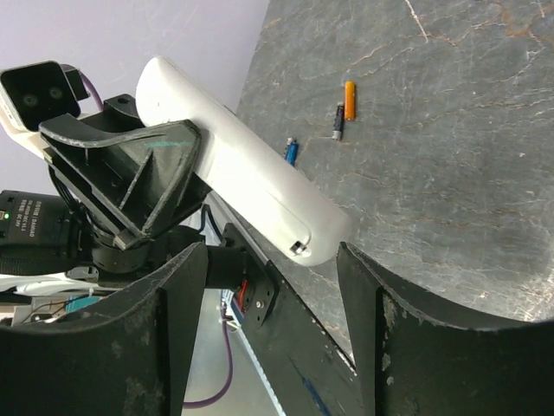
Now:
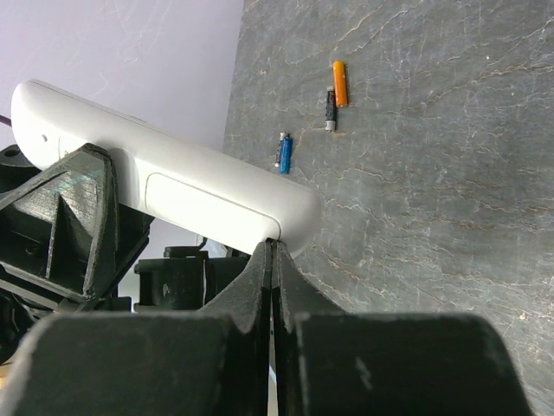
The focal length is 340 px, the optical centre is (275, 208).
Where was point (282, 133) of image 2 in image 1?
[290, 139]
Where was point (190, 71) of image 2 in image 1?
[204, 73]
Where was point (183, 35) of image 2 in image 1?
[203, 40]
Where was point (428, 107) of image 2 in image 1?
[423, 126]
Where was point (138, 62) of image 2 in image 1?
hidden
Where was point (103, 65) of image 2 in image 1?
[125, 55]
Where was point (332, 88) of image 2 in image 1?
[342, 104]
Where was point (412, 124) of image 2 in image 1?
[409, 139]
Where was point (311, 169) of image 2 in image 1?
[313, 172]
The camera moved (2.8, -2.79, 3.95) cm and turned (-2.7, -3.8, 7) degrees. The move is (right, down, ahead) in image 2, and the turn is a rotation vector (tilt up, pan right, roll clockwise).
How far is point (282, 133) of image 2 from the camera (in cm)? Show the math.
Match in image 1: (290, 139)
Lens distortion: small
Without the rotation = (290, 139) rotated by (2.7, 3.8, -7) degrees = (303, 119)
Parallax in x = 303 - 282 = 21 px
Pixels from centre = 303 - 275 = 28 px
Depth = (focal length * move right - pixels from centre * move ahead) / parallax = (340 * 2.8 - 28 * 3.95) / 21 = (952 - 110.6) / 21 = 841.4 / 21 = 40.1 cm
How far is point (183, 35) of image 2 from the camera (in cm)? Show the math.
Match in image 1: (203, 40)
Lens distortion: small
Without the rotation = (203, 40) rotated by (2.7, 3.8, -7) degrees = (204, 31)
Parallax in x = 204 - 183 = 21 px
Pixels from centre = 204 - 275 = -71 px
Depth = (focal length * move right - pixels from centre * move ahead) / parallax = (340 * 2.8 - (-71) * 3.95) / 21 = (952 - (-280.45)) / 21 = 1232.45 / 21 = 58.7 cm
